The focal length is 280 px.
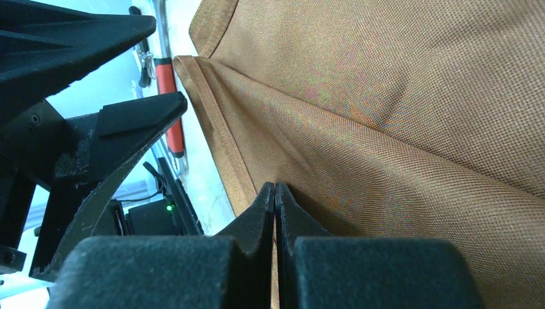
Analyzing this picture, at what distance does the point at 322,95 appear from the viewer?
0.111 m

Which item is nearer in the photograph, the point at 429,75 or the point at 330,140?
the point at 429,75

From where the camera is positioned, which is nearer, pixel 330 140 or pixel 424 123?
pixel 424 123

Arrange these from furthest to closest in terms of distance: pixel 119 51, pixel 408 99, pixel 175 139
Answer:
1. pixel 175 139
2. pixel 119 51
3. pixel 408 99

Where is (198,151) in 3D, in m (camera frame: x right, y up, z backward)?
(-0.081, 0.008, -0.285)

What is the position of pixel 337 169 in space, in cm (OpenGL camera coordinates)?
(2.3, -0.4, -10.7)

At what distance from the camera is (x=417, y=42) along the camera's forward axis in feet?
0.254

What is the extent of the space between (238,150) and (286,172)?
4.3 cm

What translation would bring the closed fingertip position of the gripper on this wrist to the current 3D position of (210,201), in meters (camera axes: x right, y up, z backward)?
(-0.068, -0.029, -0.140)

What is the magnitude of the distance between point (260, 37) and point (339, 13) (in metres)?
0.052

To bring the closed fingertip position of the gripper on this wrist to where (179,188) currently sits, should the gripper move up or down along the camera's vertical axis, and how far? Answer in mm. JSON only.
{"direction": "down", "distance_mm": 26}

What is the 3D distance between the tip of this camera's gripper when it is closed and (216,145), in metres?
0.048

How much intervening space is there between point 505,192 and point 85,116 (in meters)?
0.216

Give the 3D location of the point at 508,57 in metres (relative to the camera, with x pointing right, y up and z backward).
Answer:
(0.051, 0.023, -0.062)

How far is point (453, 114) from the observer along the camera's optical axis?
0.242ft

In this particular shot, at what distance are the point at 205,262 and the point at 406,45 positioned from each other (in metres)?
0.080

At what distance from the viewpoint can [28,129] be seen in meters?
0.149

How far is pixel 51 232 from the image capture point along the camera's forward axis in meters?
0.140

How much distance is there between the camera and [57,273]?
135 mm

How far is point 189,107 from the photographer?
27.4cm

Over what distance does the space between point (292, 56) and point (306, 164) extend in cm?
4.8

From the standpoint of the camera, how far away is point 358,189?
101 mm

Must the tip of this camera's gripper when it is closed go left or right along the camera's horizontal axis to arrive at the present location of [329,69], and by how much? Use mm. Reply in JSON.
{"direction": "right", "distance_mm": 21}

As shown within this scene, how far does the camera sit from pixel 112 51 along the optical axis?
0.124m

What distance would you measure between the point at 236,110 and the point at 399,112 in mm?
102

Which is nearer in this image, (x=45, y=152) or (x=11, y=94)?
(x=11, y=94)

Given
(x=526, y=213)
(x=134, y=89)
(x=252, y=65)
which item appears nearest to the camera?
(x=526, y=213)
